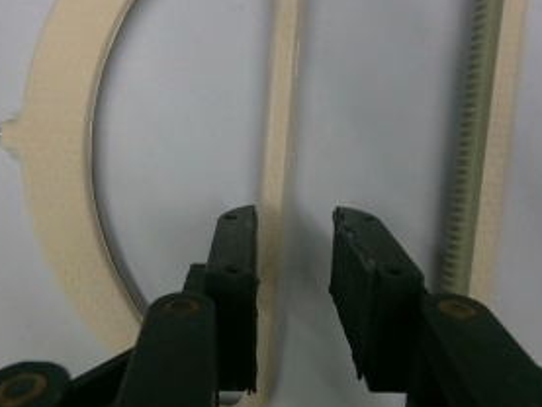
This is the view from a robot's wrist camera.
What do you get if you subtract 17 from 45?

Subtracting 17 from 45 gives 28.

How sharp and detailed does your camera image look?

The image is somewhat soft and grainy, with little fine detail.

Find the distance between the ridged bar @ 488,128 and the camera. (Unit: cm) Digits only.

10.8

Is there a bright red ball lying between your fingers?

No, there isn't.

What distance is the spot at pixel 47,188 from the camera at? (Unit: cm) Digits only.

10.8

camera to the spot at pixel 122,253 distance pls
(Unit: cm) Digits only.

11.1

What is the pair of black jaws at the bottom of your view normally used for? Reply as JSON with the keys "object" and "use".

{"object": "black gripper jaws", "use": "grasping and holding objects"}

